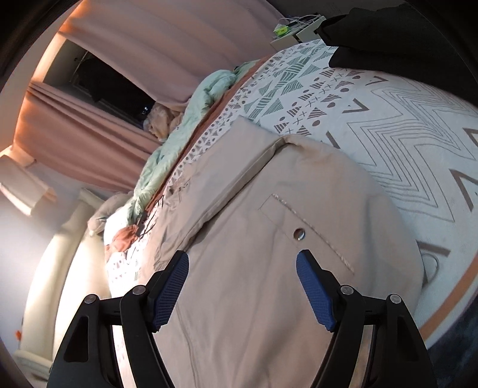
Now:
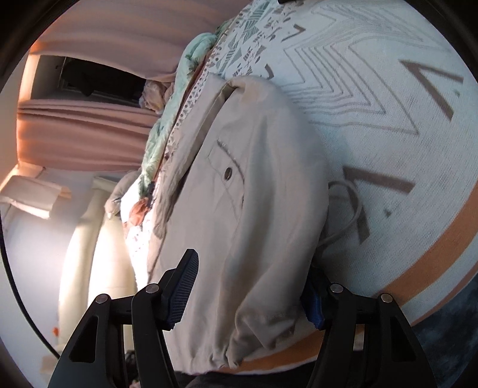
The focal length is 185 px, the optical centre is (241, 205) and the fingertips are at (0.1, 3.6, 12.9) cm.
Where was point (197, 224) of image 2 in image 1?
[248, 277]
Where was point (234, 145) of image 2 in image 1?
[303, 207]
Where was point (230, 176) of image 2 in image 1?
[304, 238]
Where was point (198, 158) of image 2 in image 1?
[244, 207]
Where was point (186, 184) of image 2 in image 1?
[221, 229]
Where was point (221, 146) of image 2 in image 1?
[281, 202]
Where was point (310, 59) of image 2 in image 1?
[378, 144]
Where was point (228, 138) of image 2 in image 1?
[291, 197]
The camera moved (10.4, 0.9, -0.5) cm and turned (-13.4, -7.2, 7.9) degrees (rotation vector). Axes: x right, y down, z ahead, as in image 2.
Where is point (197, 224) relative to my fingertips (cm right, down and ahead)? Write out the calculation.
Match in image 1: (248, 277)
Lens distortion: small
Corrected for the turn = (248, 277) rotated by (13.4, 7.2, -7.9) degrees = (277, 228)
Shift in x = 277 - 197 = 80 px
Pixels from centre = 277 - 241 = 36 px
Depth = (focal length · move right - pixels from centre · move ahead) / shift = (185 · 10.4 - 36 · (-0.5)) / 80 = (1924 - (-18)) / 80 = 1942 / 80 = 24.3 cm
Right of the camera ≈ -5.9 cm
Down from the camera ≈ 2.6 cm
Offset = (right, down, depth) - fingertips = (-5.9, 2.6, 24.3) - (0.1, 3.6, 12.9) = (-6.0, -1.0, 11.4) cm
Would the fingertips close on that exact spot? no
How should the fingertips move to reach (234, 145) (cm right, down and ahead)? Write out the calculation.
Match in image 1: (303, 207)
Lens distortion: small
Corrected for the turn = (303, 207) rotated by (13.4, 7.2, -7.9) degrees = (329, 151)
Shift in x = 329 - 234 = 95 px
Pixels from centre = 329 - 241 = 88 px
Depth = (focal length · move right - pixels from centre · move ahead) / shift = (185 · 10.4 - 88 · (-0.5)) / 95 = (1924 - (-44)) / 95 = 1968 / 95 = 20.7 cm
Right of the camera ≈ -0.8 cm
Down from the camera ≈ -6.9 cm
Offset = (right, down, depth) - fingertips = (-0.8, -6.9, 20.7) - (0.1, 3.6, 12.9) = (-0.9, -10.5, 7.8) cm
Would the fingertips close on that exact spot? no
